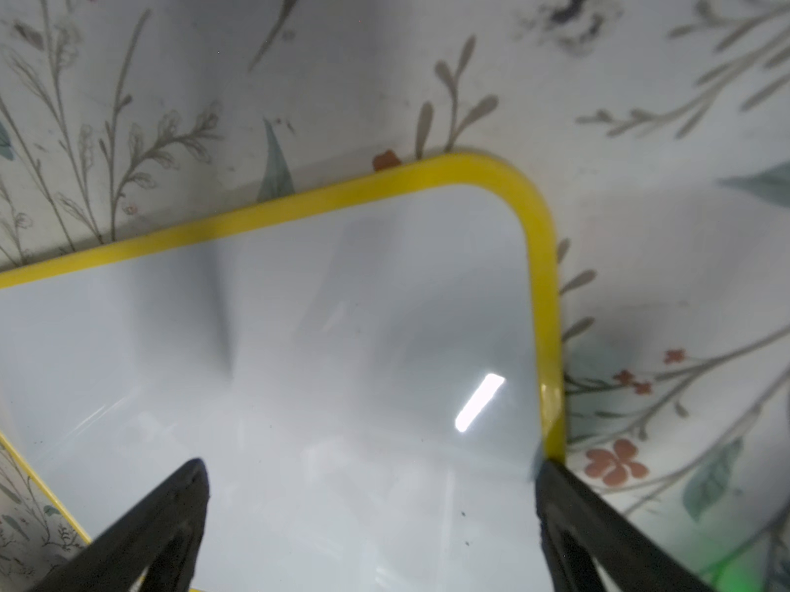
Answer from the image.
[INFO] lateral move to align with the floral table cover at <686, 153>: Right by 0.06 meters
[INFO] offset from gripper axis to the whiteboard at <327, 317>: Left by 0.02 meters / up by 0.04 meters
[INFO] the floral table cover at <686, 153> depth (from camera): 0.06 meters
[INFO] Cam-frame fingertip up/down to face the floral table cover at <686, 153>: Up
[INFO] camera range to the whiteboard at <327, 317>: 0.10 meters
